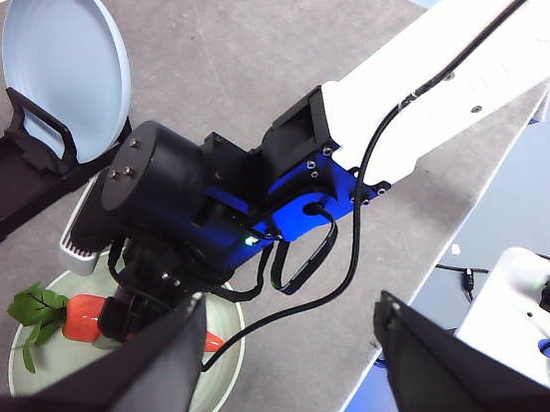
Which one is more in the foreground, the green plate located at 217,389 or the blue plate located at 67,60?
The green plate is in front.
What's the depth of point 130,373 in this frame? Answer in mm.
Its depth is about 86 millimetres.
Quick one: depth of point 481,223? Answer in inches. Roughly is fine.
It's about 57 inches away.
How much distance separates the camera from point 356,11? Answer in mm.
Point 356,11 sits about 821 millimetres away.
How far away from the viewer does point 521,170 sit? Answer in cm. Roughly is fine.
Around 159 centimetres.
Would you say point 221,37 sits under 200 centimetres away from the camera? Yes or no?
Yes.
